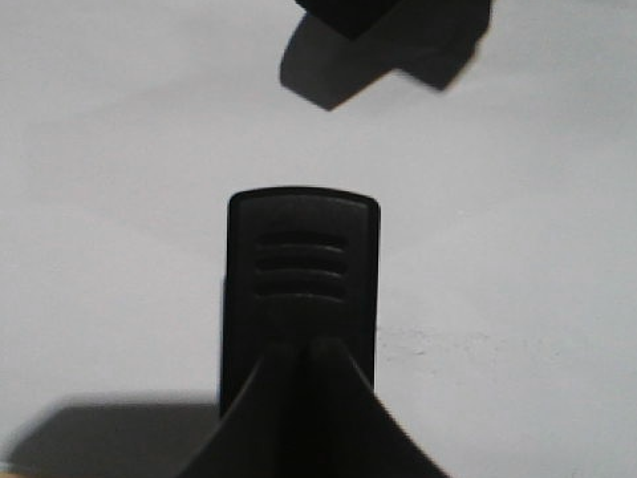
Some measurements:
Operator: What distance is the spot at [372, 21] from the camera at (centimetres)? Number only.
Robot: 17.1
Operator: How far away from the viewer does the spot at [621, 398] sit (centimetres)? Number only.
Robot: 20.6
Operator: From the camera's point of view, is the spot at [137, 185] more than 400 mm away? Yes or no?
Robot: no
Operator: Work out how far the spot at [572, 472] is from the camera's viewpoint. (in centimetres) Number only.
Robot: 20.0
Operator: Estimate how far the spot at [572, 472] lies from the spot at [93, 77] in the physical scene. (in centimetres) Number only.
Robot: 21.3
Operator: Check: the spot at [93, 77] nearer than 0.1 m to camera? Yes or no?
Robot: no
